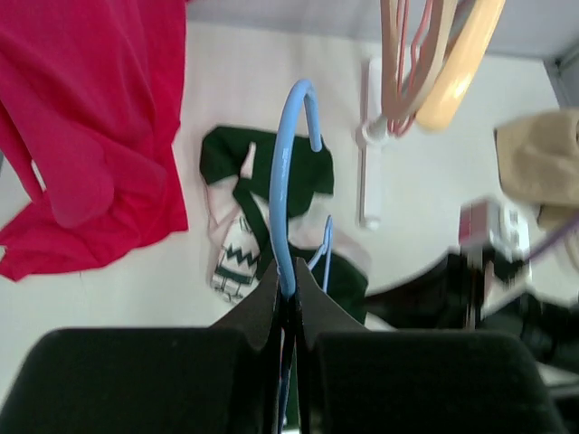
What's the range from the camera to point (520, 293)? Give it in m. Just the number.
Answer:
0.29
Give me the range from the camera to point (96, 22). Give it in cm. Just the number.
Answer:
32
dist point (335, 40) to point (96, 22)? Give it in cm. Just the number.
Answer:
55
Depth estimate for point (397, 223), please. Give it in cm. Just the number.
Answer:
63
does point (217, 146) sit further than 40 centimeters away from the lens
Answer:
Yes
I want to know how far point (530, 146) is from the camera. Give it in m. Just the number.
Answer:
0.71
